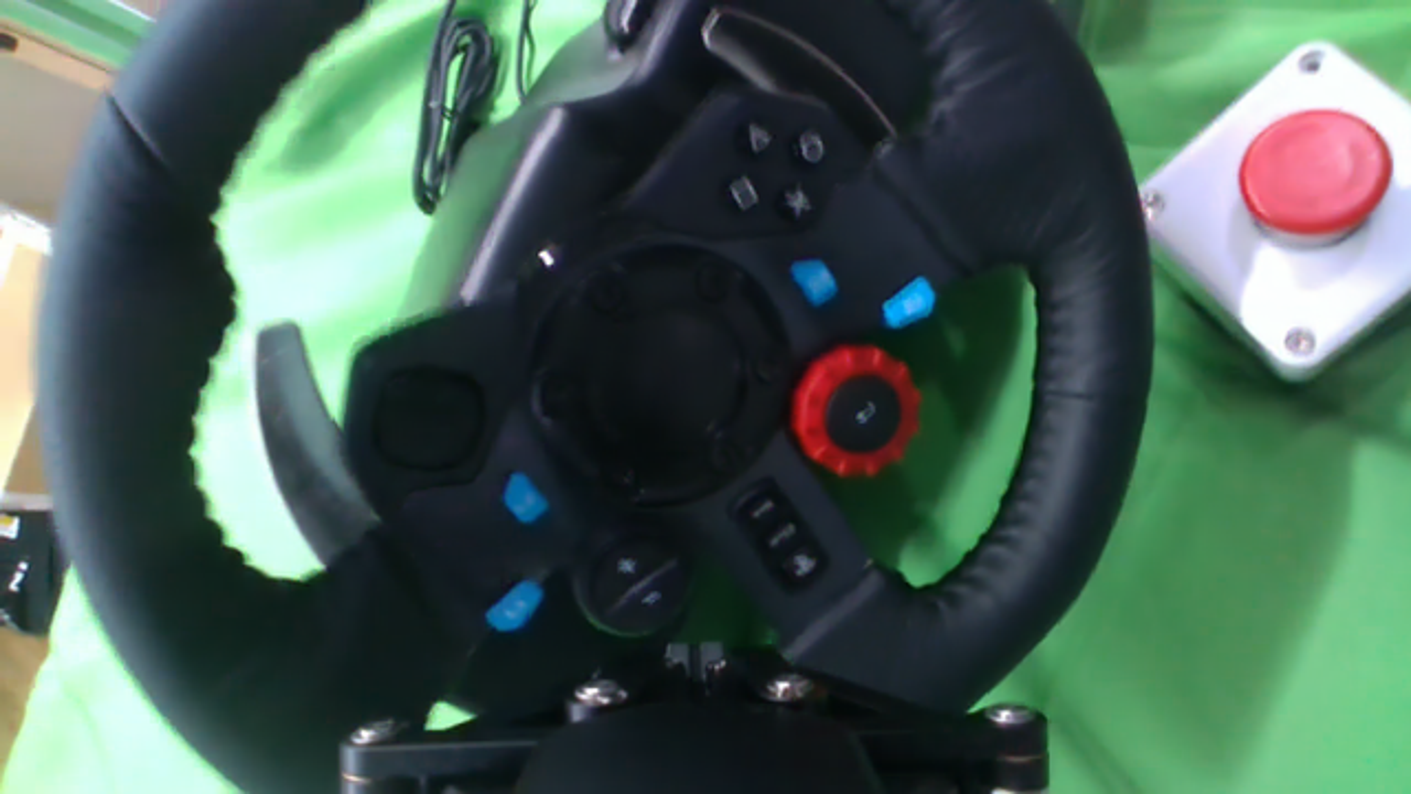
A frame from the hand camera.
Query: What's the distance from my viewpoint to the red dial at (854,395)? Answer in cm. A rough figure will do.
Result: 27
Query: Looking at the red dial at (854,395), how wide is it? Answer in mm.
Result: 36
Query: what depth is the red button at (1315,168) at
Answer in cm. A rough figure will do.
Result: 26
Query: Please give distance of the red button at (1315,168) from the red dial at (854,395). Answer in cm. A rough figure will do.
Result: 13
